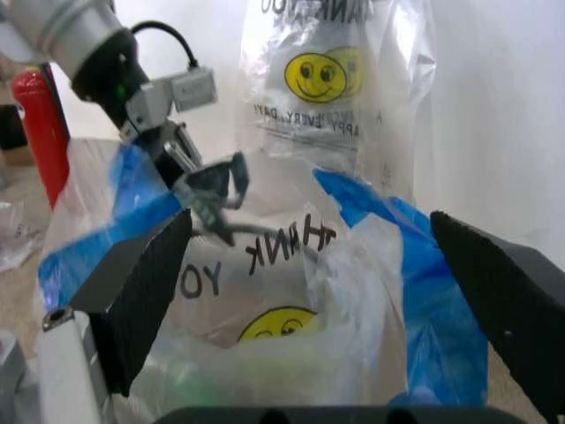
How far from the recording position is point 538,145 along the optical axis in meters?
0.451

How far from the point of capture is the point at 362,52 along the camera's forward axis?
444mm

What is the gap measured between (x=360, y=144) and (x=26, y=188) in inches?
71.14

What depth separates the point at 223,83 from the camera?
601 mm

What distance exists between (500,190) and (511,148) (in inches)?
2.14

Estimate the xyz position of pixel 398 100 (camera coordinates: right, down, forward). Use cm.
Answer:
(15.6, -11.1, 37.4)

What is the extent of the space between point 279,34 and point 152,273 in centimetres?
46.9

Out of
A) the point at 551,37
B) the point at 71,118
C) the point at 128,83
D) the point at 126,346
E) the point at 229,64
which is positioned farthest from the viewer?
the point at 71,118

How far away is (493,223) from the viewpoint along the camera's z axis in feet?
1.655

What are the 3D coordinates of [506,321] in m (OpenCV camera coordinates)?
(0.068, 0.025, 0.085)

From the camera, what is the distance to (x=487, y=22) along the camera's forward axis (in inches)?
16.85

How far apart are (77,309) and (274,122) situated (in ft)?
1.563

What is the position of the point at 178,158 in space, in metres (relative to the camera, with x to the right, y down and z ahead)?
(-0.101, -0.041, 0.287)

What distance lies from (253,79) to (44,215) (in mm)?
1066

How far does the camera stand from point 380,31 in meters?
0.383

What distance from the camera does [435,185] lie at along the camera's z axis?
0.517 meters

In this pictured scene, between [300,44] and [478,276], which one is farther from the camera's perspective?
[300,44]

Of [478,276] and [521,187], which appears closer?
[478,276]

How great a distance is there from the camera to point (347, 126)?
1.621ft

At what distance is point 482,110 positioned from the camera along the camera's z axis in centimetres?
46.2

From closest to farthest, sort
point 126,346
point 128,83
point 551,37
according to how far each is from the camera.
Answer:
point 126,346 < point 128,83 < point 551,37

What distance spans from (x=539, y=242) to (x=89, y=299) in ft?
2.127

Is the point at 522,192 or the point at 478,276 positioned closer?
the point at 478,276
